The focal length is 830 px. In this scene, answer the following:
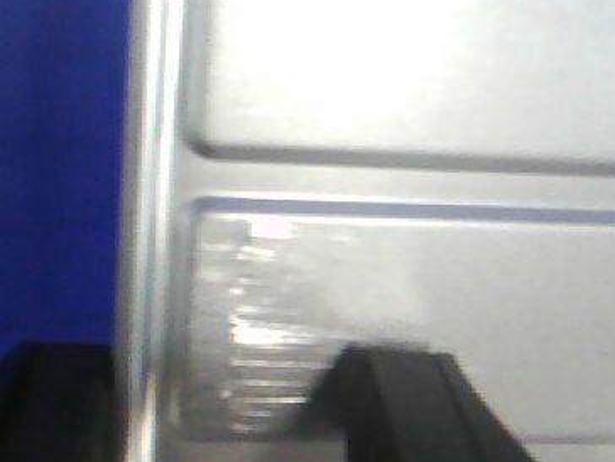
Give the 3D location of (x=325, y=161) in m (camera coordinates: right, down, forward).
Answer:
(0.002, -0.010, 0.117)

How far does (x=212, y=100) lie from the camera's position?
115mm

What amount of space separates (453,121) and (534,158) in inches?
0.52

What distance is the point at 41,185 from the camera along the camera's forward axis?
0.251 meters

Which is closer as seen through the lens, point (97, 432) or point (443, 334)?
point (97, 432)

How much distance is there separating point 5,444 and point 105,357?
0.025 m

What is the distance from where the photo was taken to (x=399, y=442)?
0.095 metres

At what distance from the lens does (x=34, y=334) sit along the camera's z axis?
244 millimetres

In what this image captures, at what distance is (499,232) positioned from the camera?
4.85 inches

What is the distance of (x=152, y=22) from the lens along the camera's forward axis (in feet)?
0.356

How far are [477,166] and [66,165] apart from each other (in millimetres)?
166

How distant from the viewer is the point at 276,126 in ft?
0.383

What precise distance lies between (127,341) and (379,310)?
0.119ft

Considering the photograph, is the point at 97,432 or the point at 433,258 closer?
the point at 97,432

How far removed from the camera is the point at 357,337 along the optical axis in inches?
4.84

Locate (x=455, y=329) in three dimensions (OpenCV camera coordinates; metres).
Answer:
(0.022, 0.014, 0.126)

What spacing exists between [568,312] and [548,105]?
1.22 inches

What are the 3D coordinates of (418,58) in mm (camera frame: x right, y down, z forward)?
(15, -24, 117)

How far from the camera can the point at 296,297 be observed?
0.119 meters

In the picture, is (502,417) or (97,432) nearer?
(97,432)
